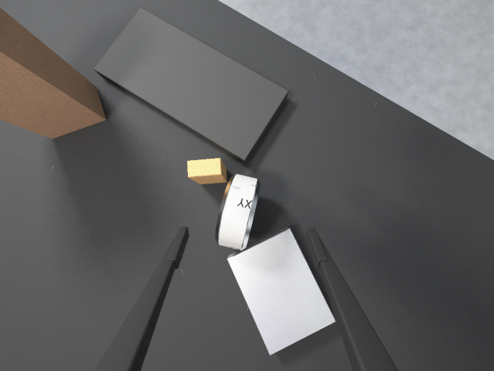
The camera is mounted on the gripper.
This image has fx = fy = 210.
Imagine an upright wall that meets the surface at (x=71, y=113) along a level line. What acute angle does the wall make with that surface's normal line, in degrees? 90
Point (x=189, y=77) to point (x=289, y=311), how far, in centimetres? 33.2
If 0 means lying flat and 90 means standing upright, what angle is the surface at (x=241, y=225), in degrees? 18
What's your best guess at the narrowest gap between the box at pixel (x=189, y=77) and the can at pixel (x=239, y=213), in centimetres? 2.8
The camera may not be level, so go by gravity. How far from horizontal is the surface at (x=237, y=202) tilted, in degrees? 11
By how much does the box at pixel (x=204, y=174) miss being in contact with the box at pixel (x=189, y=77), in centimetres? 2.0
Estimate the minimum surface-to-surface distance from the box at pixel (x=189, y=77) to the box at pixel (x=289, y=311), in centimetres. 10.4
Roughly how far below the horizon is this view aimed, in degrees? 83
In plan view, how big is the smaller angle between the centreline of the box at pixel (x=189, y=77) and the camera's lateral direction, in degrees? 32
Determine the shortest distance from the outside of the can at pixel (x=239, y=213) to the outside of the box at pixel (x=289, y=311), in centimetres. 0.7
